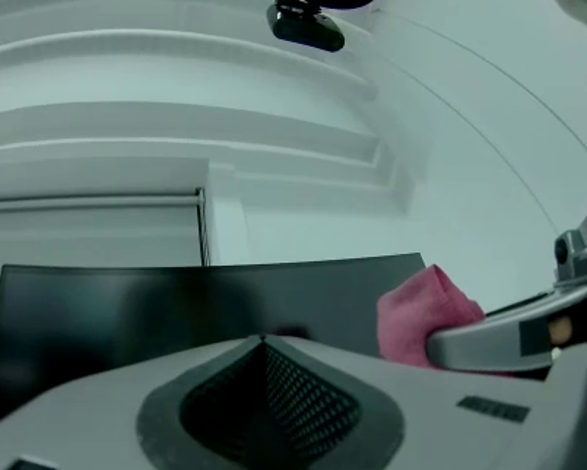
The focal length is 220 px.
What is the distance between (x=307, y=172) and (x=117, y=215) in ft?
2.704

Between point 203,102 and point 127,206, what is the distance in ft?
1.704

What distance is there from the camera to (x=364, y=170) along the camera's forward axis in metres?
1.189

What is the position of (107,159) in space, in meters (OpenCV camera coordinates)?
(-0.688, -0.282, 0.619)

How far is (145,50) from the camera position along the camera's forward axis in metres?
0.702

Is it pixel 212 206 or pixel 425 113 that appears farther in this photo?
pixel 425 113

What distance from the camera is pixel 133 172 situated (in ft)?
2.332

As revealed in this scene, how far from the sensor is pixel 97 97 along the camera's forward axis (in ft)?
1.710

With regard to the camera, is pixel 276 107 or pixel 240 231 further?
pixel 276 107

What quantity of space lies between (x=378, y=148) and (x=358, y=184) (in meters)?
0.377

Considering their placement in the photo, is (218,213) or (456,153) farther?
(456,153)

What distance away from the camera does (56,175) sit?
21.76 inches

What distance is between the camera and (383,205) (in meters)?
1.129

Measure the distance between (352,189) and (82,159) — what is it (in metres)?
1.181

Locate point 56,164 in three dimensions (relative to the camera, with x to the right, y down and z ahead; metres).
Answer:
(-0.884, -0.265, 0.521)

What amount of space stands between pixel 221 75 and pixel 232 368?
1.178 m

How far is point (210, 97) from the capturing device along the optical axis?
75.7 cm

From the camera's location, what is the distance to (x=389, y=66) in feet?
3.686

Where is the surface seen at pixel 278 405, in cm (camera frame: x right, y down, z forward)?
(-0.5, 7.9, 8.9)

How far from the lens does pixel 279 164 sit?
0.911 m

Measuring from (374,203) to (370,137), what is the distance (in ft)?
1.419
